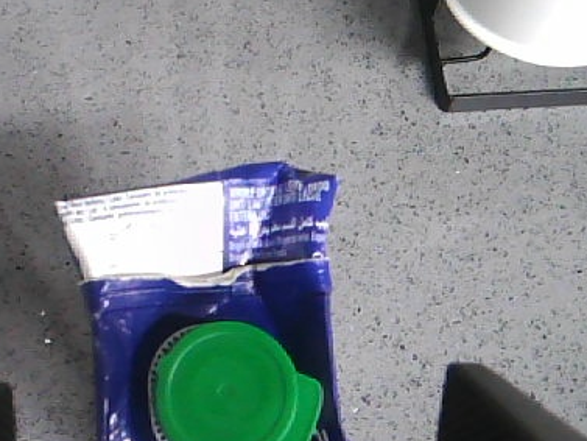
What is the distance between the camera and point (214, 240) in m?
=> 0.175 m
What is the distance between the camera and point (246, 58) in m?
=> 0.429 m
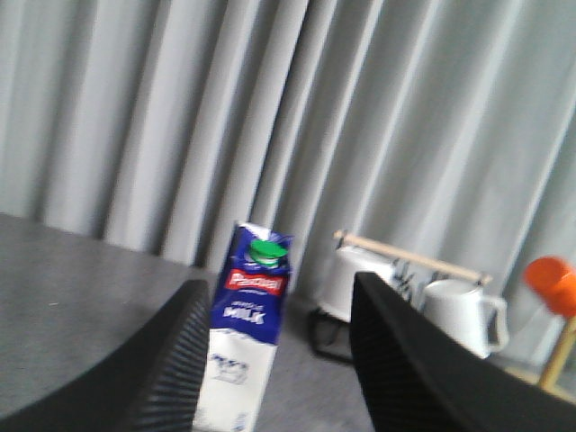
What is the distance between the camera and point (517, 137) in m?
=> 0.805 m
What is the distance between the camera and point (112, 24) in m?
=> 0.754 m
